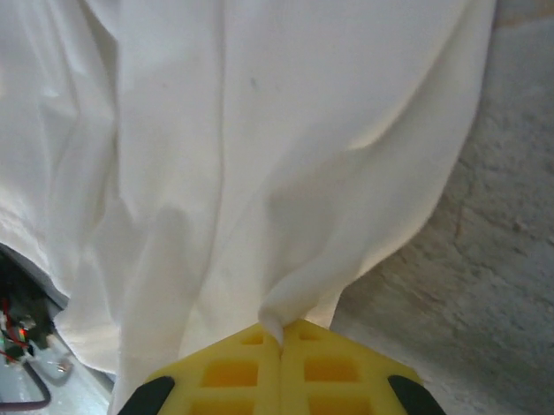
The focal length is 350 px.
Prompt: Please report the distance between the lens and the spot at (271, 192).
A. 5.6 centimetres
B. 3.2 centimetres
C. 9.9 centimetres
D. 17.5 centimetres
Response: C

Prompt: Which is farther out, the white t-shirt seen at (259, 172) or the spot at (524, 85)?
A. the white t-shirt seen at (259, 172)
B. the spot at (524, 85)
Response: A

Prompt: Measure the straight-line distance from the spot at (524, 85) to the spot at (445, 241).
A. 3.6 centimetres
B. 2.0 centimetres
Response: A

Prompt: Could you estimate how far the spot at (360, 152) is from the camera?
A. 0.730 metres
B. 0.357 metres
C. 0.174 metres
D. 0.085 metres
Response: D

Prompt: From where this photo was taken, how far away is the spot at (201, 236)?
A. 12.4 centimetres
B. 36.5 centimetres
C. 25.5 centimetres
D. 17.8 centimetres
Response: A

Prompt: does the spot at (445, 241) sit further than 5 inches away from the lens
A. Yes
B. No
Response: B

